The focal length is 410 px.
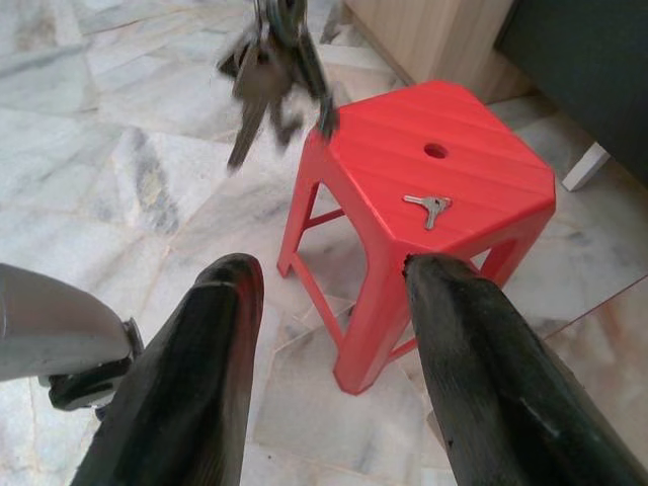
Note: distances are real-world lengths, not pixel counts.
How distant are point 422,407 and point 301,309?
11.91 inches

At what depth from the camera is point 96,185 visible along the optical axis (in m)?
0.99

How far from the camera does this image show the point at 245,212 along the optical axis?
972 mm

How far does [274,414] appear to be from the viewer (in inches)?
29.35

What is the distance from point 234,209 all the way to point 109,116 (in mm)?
484

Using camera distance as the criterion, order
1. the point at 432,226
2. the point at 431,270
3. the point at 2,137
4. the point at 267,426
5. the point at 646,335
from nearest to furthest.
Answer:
the point at 431,270
the point at 646,335
the point at 432,226
the point at 267,426
the point at 2,137

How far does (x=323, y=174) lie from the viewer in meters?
0.55

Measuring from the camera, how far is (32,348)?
30.0 centimetres

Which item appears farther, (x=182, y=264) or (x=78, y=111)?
(x=78, y=111)

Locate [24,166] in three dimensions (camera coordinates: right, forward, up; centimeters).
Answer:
(-74.3, 101.0, 17.2)

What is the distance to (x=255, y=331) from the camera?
92 millimetres

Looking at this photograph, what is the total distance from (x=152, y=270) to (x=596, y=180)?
1.13 m

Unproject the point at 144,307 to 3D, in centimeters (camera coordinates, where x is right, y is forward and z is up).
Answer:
(-37.0, 83.6, -14.6)

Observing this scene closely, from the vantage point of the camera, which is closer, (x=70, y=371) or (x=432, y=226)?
(x=70, y=371)

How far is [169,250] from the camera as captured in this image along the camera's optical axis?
2.981ft

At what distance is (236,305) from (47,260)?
99.1cm

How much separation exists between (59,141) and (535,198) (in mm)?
1124

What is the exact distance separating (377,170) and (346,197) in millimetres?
50

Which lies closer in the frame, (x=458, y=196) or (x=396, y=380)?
(x=458, y=196)

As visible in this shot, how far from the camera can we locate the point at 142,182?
1004 mm

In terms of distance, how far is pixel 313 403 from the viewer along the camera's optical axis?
30.00 inches

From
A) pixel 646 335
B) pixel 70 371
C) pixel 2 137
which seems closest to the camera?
pixel 646 335

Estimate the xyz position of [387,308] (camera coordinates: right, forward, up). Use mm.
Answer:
(80, 519, -92)
